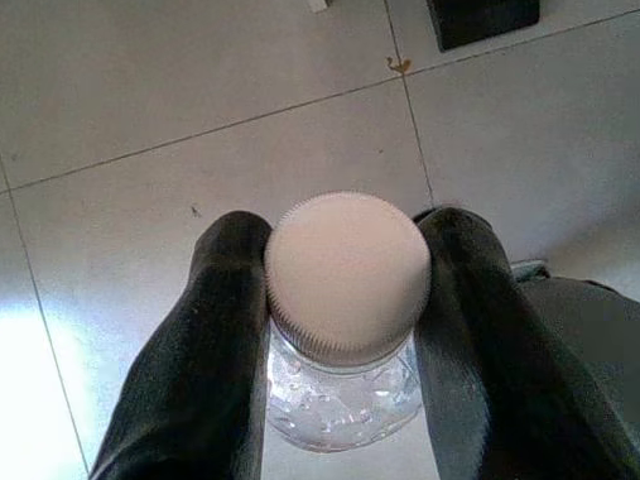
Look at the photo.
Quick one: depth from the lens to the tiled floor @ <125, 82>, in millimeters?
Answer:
673 mm
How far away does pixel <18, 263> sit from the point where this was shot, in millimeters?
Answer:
739 mm
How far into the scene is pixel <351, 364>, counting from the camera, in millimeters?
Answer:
84 mm
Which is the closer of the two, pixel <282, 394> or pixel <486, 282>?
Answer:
Pixel <486, 282>
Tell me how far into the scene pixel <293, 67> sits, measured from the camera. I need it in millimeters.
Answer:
638 mm
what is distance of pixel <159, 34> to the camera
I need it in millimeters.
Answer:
655 mm
